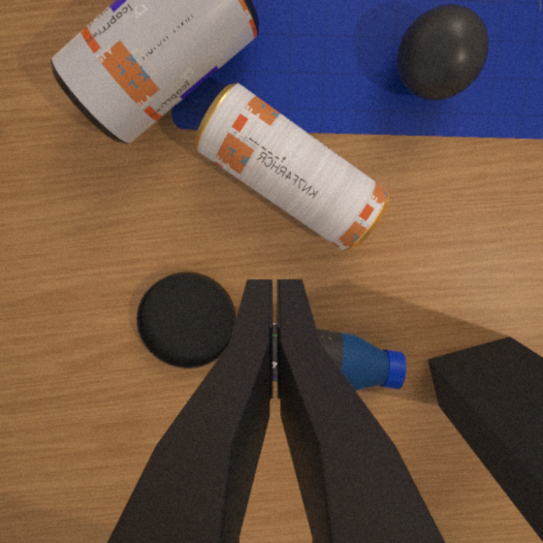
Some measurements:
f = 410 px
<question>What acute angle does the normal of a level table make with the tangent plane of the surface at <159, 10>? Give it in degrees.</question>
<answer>87</answer>
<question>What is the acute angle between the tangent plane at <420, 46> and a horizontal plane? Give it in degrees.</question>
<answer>49</answer>
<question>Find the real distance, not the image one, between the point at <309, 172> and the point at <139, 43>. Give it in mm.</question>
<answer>125</answer>
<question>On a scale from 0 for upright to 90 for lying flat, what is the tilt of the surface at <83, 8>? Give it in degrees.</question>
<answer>90</answer>
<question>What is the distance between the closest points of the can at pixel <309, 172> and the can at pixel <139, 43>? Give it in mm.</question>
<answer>13</answer>
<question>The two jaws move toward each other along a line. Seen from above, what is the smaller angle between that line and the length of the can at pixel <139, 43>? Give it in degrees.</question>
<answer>37</answer>
